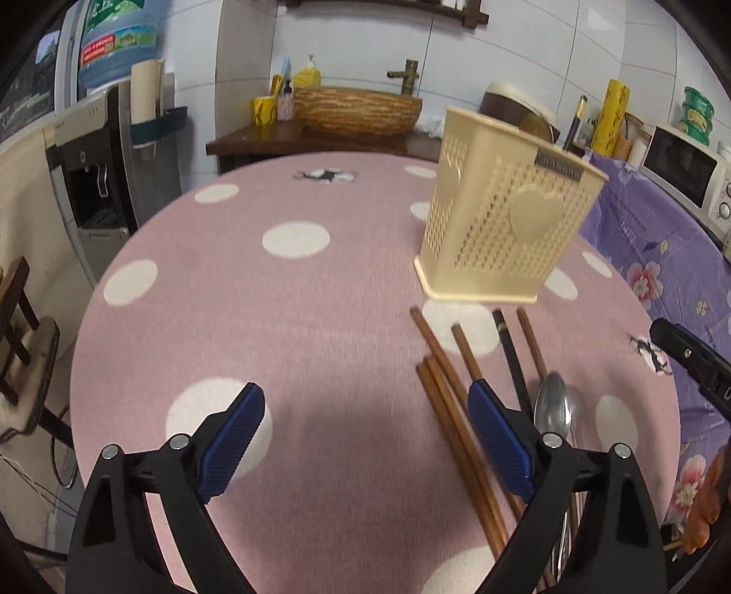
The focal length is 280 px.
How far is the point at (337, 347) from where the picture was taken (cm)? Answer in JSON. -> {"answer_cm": 19.5}
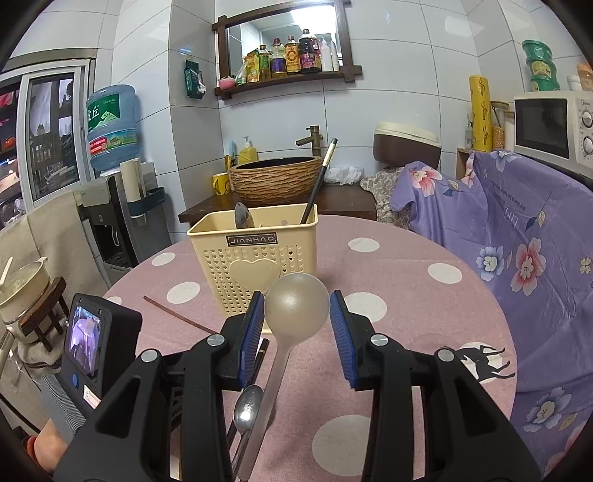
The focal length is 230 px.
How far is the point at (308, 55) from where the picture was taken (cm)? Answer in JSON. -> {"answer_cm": 78.4}
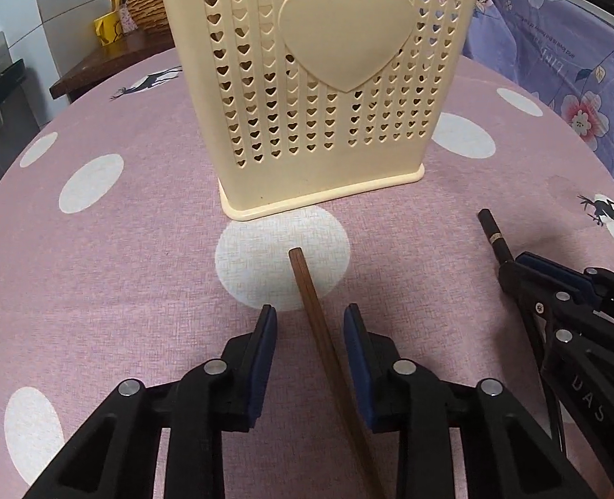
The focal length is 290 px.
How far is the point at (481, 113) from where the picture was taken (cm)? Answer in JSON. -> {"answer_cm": 24.1}
